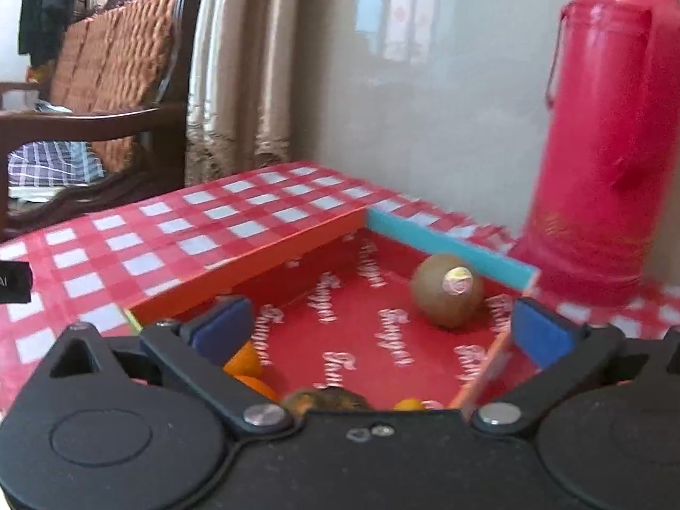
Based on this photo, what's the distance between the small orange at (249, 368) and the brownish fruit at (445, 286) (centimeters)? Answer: Approximately 15.9 centimeters.
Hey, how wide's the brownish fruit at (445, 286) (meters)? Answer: 0.060 meters wide.
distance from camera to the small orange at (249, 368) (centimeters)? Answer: The small orange at (249, 368) sits about 21.1 centimeters away.
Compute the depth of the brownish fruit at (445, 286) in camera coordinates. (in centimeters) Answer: The brownish fruit at (445, 286) sits about 30.2 centimeters away.
